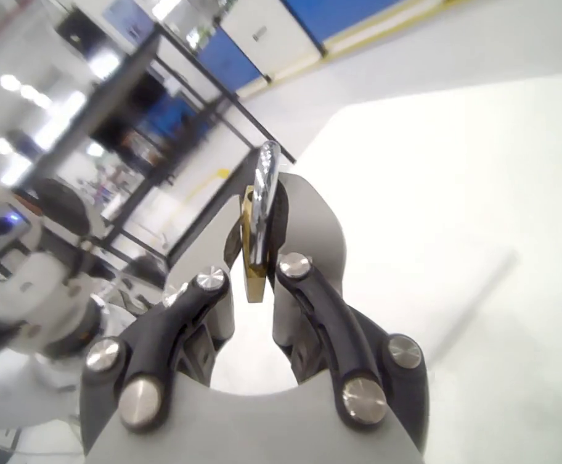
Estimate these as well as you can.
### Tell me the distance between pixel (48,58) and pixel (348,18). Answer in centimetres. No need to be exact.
474 cm

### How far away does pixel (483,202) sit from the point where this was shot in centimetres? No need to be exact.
29 cm

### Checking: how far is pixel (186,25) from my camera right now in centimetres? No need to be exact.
475 cm

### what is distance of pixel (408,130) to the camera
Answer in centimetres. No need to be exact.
44 cm

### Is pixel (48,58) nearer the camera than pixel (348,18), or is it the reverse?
pixel (348,18)

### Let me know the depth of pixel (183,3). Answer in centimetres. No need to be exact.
455 cm

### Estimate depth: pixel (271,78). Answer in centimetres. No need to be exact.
392 cm

